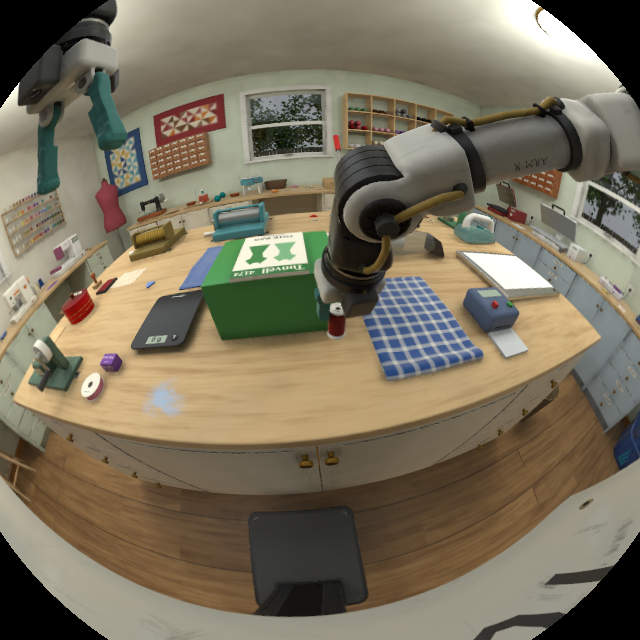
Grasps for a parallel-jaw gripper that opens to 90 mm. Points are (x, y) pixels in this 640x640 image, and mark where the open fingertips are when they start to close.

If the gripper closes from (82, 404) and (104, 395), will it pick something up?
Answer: No

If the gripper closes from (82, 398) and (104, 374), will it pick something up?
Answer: Yes

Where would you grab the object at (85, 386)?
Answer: [[84, 402], [104, 374]]

